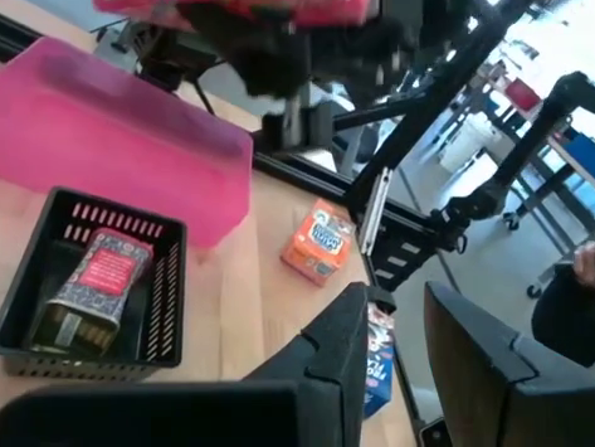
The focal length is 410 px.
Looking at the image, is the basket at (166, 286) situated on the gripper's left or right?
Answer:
left
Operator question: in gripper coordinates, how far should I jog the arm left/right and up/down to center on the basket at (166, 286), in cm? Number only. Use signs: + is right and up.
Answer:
-17.5, -11.5
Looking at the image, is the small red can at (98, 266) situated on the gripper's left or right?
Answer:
left
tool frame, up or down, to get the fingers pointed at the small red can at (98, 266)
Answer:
down
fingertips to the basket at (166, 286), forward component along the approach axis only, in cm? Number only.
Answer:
21.6
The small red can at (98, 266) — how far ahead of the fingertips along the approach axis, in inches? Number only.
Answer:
6.6
